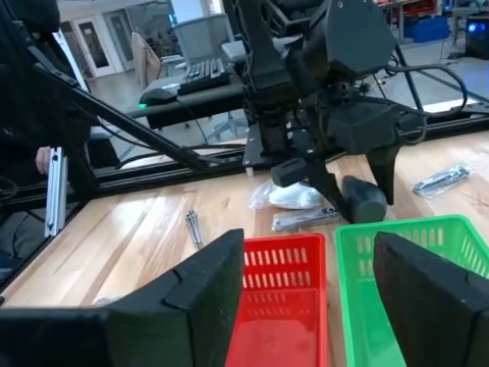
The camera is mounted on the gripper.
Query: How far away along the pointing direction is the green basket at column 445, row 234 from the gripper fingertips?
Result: about 162 mm
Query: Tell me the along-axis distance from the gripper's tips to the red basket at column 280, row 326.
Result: about 132 mm
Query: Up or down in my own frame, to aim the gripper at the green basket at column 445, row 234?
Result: down
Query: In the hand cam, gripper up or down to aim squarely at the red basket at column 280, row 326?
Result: down
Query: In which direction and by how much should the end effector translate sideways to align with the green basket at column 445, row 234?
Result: 138 mm to the right
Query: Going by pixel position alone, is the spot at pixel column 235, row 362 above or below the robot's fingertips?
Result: below
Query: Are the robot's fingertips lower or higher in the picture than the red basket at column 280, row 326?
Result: higher
